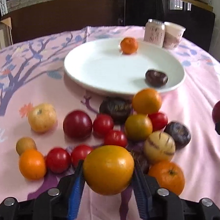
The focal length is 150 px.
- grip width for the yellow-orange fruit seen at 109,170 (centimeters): 3.5
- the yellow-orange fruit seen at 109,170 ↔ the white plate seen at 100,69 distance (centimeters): 26.4
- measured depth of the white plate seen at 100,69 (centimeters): 30.8
